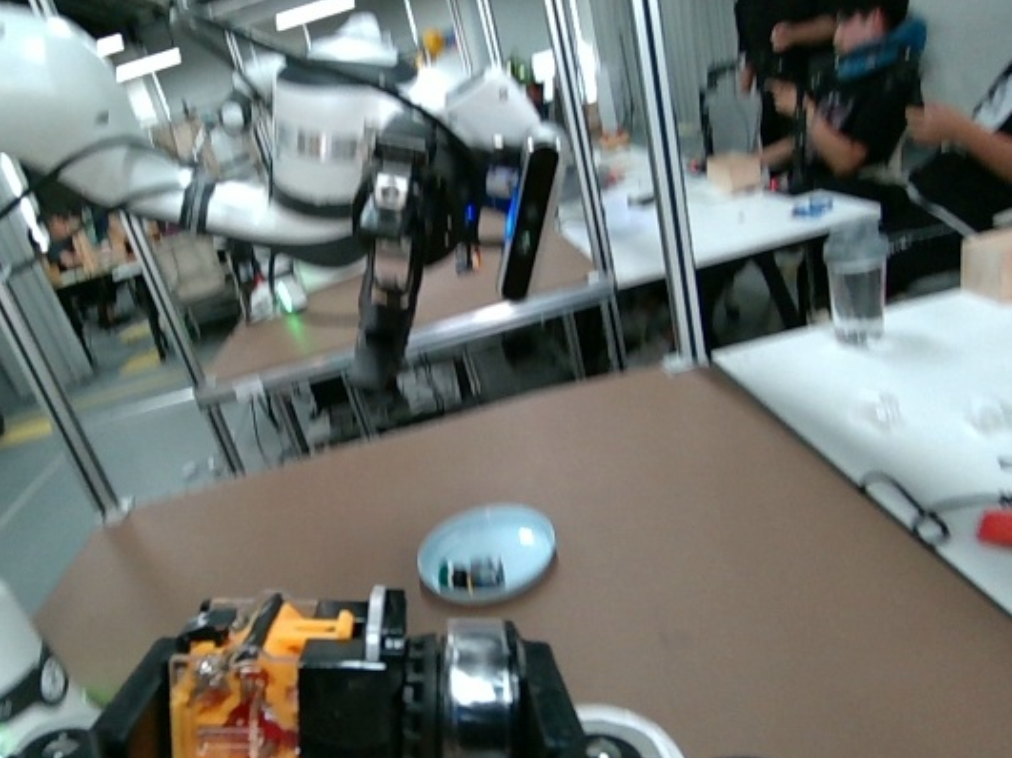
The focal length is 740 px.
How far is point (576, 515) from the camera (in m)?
1.02
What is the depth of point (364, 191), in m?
0.51
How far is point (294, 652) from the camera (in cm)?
13.7
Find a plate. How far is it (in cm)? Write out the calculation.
Position in the image: (488, 555)
Edges: (419, 572), (554, 538)
Size in pixels = √((554 - 419)² + (572 - 538)²) = 139 px
Actual size ≈ 18.1 cm
Distance = focal length × actual size / size in pixels = 740 × 18.1 / 139 = 96.4 cm
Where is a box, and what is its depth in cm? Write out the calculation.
Position in the image: (734, 174)
Edges: (708, 173), (761, 173)
Size in pixels = 761 - 708 = 53 px
Actual size ≈ 19.2 cm
Distance = focal length × actual size / size in pixels = 740 × 19.2 / 53 = 268.1 cm
